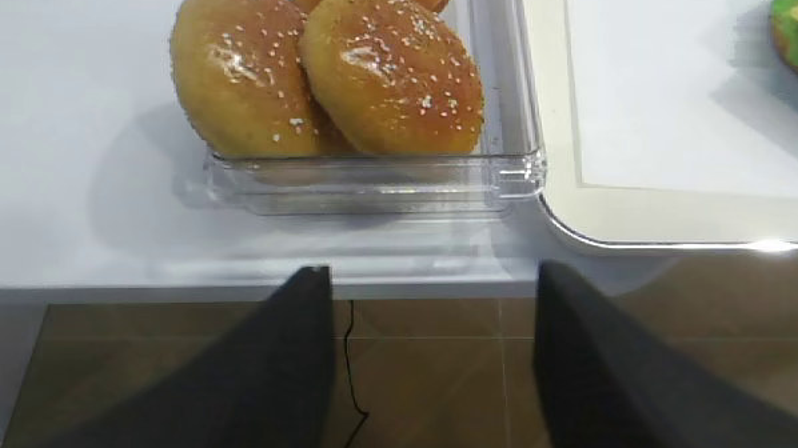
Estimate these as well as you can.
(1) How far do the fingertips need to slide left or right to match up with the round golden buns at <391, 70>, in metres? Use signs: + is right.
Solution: -0.014
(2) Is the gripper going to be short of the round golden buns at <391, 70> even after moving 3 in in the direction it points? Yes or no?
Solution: yes
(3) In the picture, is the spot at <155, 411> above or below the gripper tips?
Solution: below
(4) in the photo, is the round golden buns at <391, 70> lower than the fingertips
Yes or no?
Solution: no
